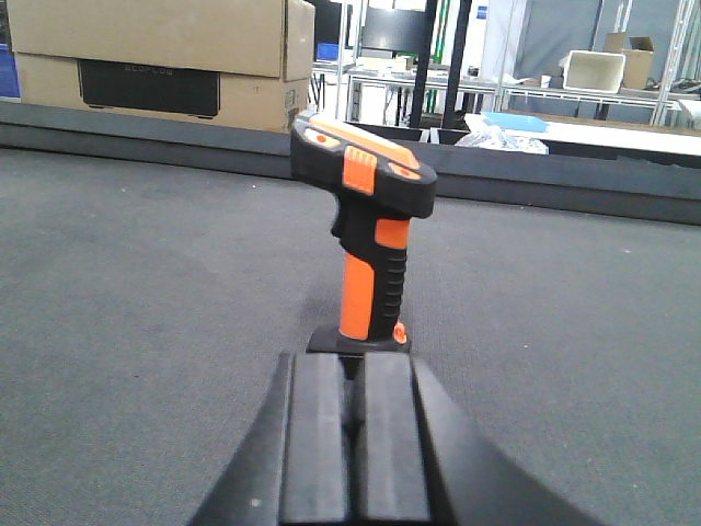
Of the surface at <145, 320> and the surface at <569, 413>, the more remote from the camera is the surface at <145, 320>.
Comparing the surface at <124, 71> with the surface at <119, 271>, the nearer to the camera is the surface at <119, 271>.
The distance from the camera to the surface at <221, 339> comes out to 45 centimetres.
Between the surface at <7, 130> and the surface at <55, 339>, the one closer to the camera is the surface at <55, 339>.
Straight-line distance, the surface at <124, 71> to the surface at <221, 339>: 69 centimetres.
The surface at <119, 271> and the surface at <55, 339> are 13 centimetres apart.
